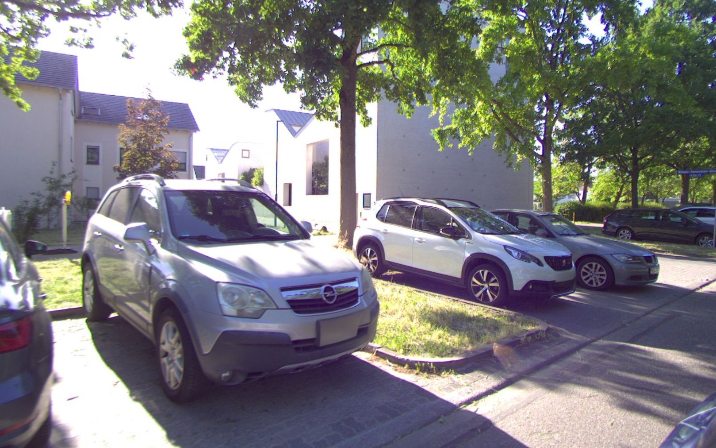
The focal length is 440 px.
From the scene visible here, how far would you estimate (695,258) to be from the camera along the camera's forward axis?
13446mm

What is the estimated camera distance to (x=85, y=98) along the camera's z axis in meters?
32.6

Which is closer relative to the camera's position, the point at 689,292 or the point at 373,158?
the point at 689,292

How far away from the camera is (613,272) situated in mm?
8213

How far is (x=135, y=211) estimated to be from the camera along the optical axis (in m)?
4.55

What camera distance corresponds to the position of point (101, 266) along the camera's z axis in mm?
5006

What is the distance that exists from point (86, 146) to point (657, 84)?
108 ft

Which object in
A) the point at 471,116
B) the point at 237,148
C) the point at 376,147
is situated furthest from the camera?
the point at 237,148

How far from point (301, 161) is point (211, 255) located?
3616cm

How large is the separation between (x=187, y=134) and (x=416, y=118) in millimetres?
17709

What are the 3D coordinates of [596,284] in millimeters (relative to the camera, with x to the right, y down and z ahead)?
(4404, 1072, 8337)

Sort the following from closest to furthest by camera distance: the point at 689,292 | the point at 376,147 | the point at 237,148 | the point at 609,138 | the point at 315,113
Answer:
1. the point at 689,292
2. the point at 315,113
3. the point at 609,138
4. the point at 376,147
5. the point at 237,148

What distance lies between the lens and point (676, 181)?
186 feet

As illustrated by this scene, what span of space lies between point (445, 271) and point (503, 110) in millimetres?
13861

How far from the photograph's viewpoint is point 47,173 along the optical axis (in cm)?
2117

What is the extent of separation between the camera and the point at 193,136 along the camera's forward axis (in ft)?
111

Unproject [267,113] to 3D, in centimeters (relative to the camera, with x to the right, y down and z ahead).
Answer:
(-968, -1140, 4620)

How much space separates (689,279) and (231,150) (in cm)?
5487

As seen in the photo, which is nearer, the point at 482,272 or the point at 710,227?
the point at 482,272

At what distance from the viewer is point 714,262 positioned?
12.6 meters

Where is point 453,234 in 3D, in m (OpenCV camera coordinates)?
(1.55, 0.16, 7.18)

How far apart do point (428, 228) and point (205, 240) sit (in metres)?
4.61
